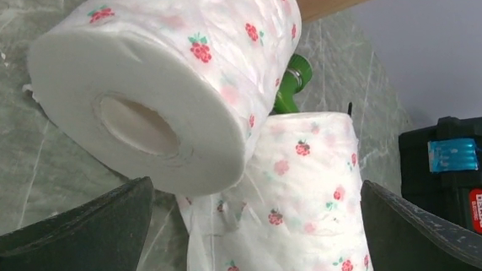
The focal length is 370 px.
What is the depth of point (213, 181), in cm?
19.3
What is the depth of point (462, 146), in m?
0.69
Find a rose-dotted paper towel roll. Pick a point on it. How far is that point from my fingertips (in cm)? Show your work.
Where the fingertips would meet: pixel (255, 187), depth ≈ 14.9 cm
Rose-dotted paper towel roll: pixel (158, 67), depth ≈ 14.1 cm
Ahead = object depth − fingertip depth = 14.1 − 14.9 = -0.8 cm
Right of the fingertips ≈ -3.7 cm
Down from the fingertips ≈ -4.8 cm
Distance = √(ahead² + right² + down²) = √((-0.8)² + (-3.7)² + (-4.8)²) = 6.1 cm
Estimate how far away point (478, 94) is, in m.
0.84
